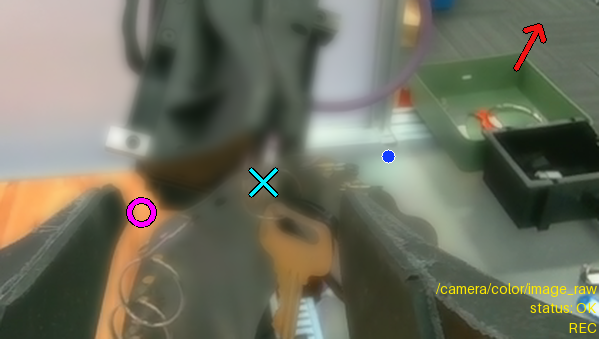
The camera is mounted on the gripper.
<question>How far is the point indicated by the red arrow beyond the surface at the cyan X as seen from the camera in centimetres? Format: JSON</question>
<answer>{"answer_cm": 307.0}</answer>
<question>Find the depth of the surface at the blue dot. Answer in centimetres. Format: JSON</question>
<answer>{"answer_cm": 92.6}</answer>
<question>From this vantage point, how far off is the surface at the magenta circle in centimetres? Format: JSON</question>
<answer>{"answer_cm": 81.0}</answer>
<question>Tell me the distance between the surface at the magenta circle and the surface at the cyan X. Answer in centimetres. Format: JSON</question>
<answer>{"answer_cm": 66.6}</answer>
